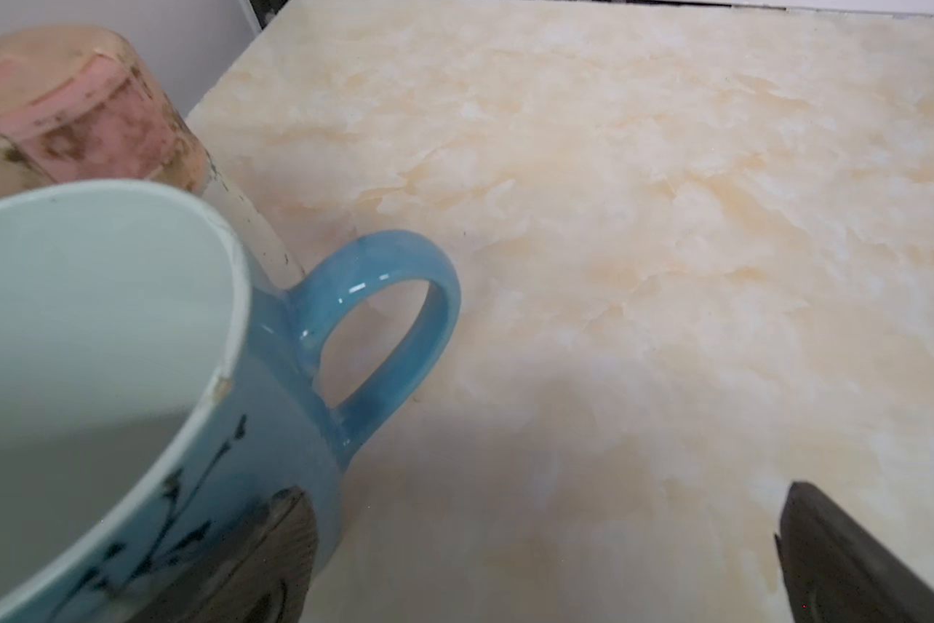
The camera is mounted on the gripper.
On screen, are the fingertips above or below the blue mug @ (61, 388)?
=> below
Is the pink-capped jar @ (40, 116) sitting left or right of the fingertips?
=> left
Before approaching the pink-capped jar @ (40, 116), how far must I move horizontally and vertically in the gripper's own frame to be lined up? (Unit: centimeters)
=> left by 10.5 cm, up by 6.3 cm
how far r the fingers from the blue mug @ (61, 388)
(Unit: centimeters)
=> 11.6 cm
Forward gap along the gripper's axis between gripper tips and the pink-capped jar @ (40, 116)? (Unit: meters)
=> 0.041 m
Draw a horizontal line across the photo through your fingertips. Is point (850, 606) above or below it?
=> below
